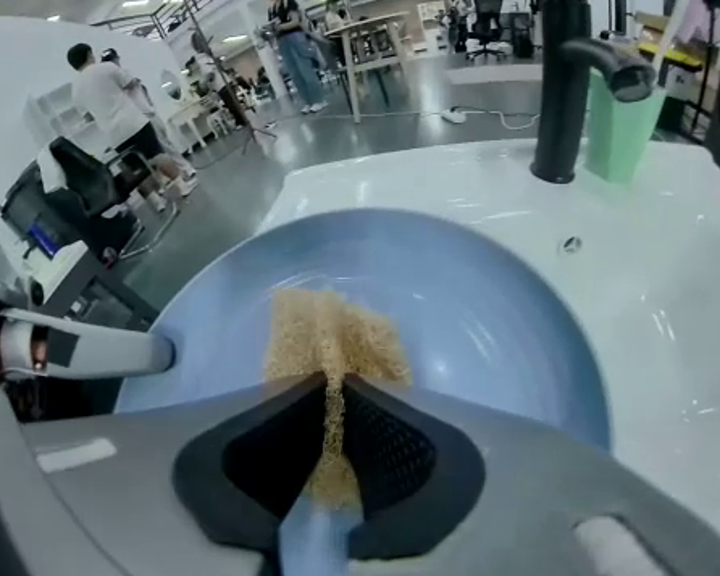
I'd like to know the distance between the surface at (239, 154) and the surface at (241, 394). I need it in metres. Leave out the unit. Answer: 2.66
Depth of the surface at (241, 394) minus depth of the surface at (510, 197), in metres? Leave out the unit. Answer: -0.11
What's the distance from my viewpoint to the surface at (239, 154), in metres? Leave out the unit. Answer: 2.04
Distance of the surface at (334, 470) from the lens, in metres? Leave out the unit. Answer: 0.11
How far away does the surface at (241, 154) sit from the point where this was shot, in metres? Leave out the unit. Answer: 2.01
